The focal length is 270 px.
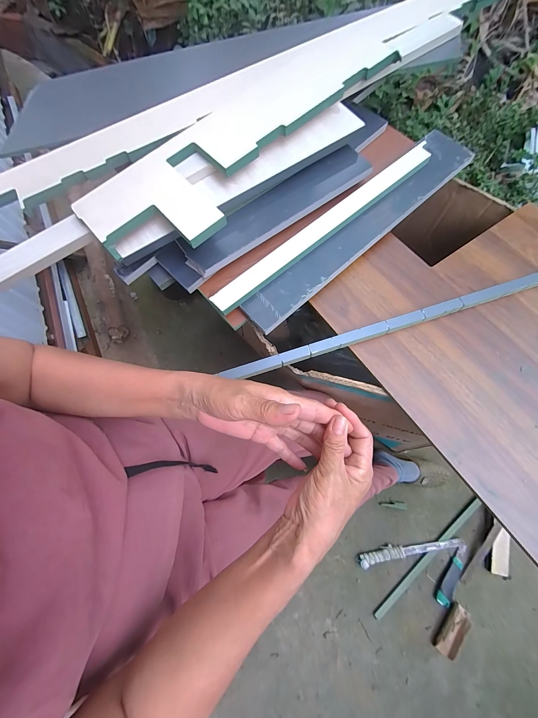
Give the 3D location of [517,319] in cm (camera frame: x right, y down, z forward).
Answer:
(39.5, -6.3, 43.6)

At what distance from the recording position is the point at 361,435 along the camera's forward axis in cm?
25.9

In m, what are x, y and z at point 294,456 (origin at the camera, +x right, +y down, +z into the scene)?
(0.026, 0.101, 0.287)

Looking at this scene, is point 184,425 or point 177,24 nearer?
point 184,425

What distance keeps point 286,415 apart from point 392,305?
354mm

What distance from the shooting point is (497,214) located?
546 mm

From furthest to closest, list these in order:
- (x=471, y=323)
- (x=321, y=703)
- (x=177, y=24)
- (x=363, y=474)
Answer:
(x=177, y=24) > (x=321, y=703) > (x=471, y=323) > (x=363, y=474)

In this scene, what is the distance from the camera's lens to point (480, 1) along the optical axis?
582mm

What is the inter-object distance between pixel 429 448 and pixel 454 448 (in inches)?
24.28

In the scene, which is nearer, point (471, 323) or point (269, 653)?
point (471, 323)

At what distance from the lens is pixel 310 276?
45.6cm

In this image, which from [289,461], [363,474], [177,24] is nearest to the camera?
[363,474]

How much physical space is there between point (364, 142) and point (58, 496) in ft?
2.413

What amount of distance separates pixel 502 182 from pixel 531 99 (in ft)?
1.695

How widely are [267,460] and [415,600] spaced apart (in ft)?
2.492

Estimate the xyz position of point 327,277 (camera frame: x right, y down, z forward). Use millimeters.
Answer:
(98, -136, 459)

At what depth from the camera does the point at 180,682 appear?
8.47 inches

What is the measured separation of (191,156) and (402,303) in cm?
43.2

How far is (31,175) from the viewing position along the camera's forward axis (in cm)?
51.0

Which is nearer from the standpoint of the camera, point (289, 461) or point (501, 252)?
point (289, 461)

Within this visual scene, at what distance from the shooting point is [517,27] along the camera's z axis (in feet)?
4.682

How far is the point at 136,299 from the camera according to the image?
1.129m

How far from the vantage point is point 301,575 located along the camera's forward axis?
0.732ft
